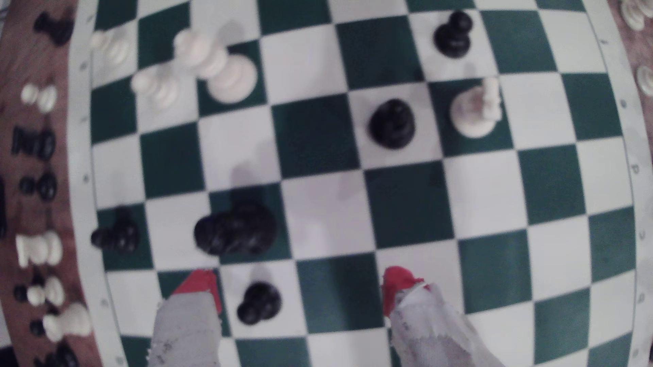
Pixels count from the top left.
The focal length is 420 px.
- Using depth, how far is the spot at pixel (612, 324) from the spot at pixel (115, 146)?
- roughly 28.9 centimeters
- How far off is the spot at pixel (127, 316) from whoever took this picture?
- roughly 19.2 centimeters
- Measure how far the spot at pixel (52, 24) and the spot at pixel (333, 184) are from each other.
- roughly 20.8 centimeters
